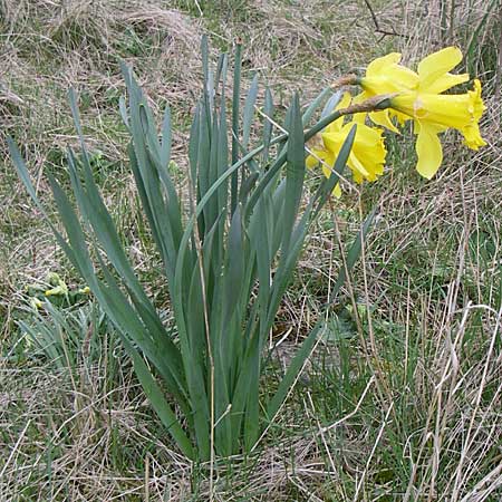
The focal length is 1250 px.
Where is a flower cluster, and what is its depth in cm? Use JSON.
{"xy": [403, 109], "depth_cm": 105.1}
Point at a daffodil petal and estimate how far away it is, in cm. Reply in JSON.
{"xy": [428, 152], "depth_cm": 109.3}
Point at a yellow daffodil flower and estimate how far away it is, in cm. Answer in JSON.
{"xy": [359, 152], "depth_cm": 110.7}
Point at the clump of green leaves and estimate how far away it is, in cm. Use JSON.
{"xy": [204, 258], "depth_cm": 118.9}
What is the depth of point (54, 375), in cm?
140.2
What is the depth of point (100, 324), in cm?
144.7
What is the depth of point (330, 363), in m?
1.45
